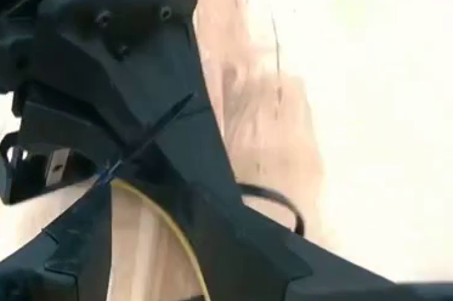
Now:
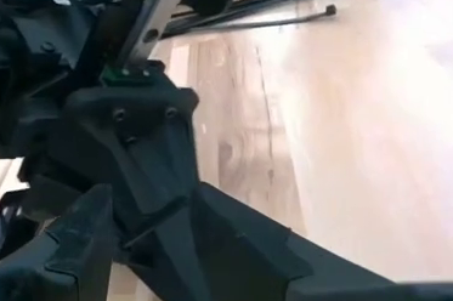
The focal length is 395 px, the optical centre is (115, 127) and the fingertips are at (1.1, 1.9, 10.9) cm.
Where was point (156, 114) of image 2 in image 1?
[148, 15]
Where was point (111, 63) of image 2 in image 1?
out of view
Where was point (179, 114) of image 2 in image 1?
[175, 16]
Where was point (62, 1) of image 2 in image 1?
out of view
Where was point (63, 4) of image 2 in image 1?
out of view
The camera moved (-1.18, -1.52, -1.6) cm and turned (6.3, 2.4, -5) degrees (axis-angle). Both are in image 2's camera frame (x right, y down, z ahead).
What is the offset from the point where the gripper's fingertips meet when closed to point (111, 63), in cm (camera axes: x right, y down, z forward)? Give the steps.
Same point in image 1: out of view, so can't triangulate
Depth by eye ≈ 14.9 cm
Right of the camera = (x − centre x) × depth ÷ focal length = (111 − 115) × 14.9 ÷ 395 = -0.2 cm
Down from the camera = (y − centre y) × depth ÷ focal length = (63 − 127) × 14.9 ÷ 395 = -2.4 cm
From the fingertips = (right, down, depth) − fingertips = (-0.2, -2.4, 14.9) − (1.1, 1.9, 10.9) = (-1.3, -4.3, 4.0) cm
Between the fingers? no
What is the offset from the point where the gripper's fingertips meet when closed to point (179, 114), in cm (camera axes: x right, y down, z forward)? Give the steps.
Same point in image 1: (175, 16)
Lens distortion: small
Without the rotation = (175, 16) rotated by (-6.3, -2.4, 5) degrees = (164, 67)
Disparity in y = 67 − 114 = -47 px
Pixels from centre = 67 − 127 = -60 px
Depth = (focal length × move down − pixels from centre × move ahead) ÷ disparity = (395 × (-1.52) − (-60) × (-1.6)) ÷ (-47) = (-600.4 − 96) ÷ (-47) = -696.4 ÷ (-47) = 14.8 cm
Right of the camera = (x − centre x) × depth ÷ focal length = (179 − 115) × 14.8 ÷ 395 = 2.4 cm
Down from the camera = (y − centre y) × depth ÷ focal length = (114 − 127) × 14.8 ÷ 395 = -0.5 cm
From the fingertips = (right, down, depth) − fingertips = (2.4, -0.5, 14.8) − (1.1, 1.9, 10.9) = (1.3, -2.4, 3.9) cm
Between the fingers? no
